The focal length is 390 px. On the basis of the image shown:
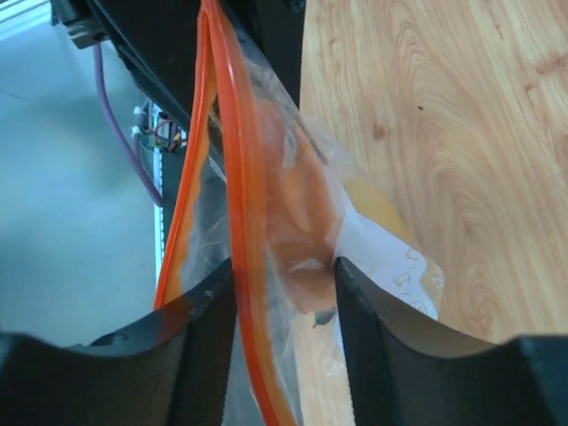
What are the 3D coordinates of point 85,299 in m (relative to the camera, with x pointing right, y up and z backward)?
(-0.223, -0.098, -0.437)

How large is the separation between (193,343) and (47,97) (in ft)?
2.007

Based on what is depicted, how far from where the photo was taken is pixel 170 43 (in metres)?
0.100

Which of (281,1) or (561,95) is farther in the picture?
(561,95)

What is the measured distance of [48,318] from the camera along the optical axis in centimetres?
44.6

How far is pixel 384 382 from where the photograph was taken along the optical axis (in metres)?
0.077

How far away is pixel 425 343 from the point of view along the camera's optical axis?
0.229 ft

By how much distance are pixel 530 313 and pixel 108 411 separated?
0.337m

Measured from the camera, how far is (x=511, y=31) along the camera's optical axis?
377 mm

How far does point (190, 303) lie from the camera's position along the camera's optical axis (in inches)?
3.83

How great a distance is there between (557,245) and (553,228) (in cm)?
1.5

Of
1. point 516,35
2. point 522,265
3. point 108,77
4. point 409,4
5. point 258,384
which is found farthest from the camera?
point 108,77

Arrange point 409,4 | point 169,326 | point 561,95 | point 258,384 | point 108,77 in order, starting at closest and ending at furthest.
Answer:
point 169,326 → point 258,384 → point 561,95 → point 409,4 → point 108,77

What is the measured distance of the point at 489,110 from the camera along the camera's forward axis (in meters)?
0.361

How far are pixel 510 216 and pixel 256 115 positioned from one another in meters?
0.294

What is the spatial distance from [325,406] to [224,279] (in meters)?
0.260

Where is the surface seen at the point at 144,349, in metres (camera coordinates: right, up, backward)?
(-0.023, -0.023, -0.065)

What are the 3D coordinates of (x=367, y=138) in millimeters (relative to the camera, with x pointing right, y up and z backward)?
(84, 75, -391)

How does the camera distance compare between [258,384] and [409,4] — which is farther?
[409,4]

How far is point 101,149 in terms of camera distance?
1.639ft

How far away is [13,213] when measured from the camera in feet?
1.693

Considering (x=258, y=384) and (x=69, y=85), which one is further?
(x=69, y=85)
